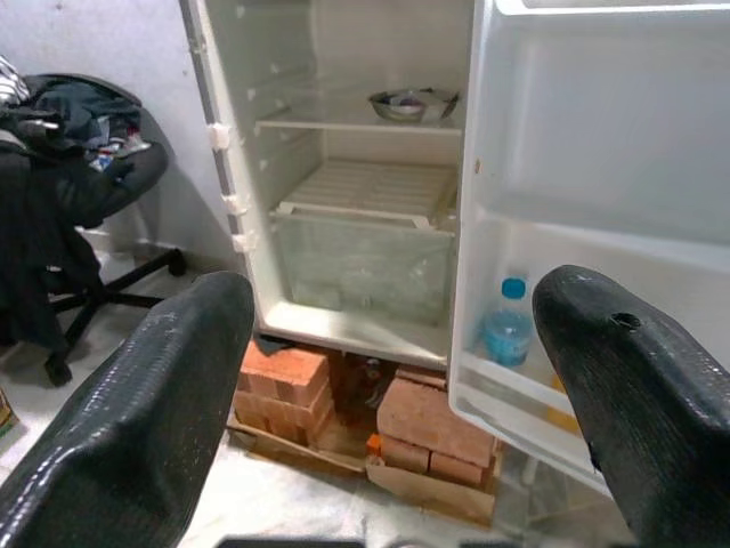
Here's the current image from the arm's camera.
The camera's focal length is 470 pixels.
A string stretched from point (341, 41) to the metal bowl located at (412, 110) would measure 30 cm.
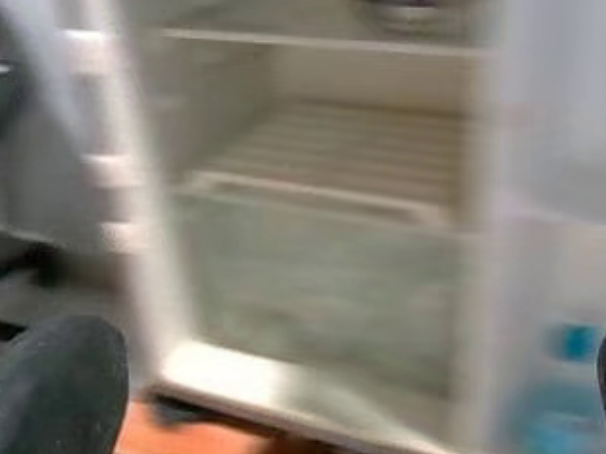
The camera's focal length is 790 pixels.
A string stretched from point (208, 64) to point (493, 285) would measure 50 cm.
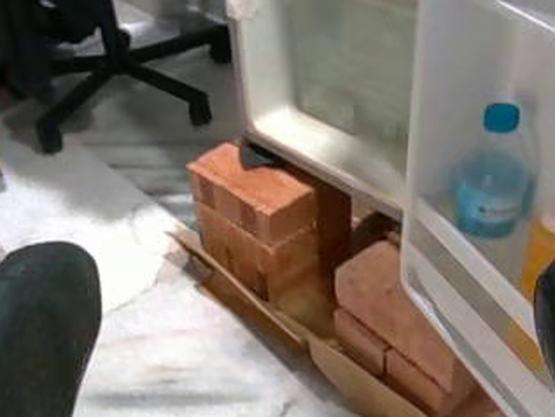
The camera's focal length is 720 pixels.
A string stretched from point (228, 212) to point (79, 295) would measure 98 cm.
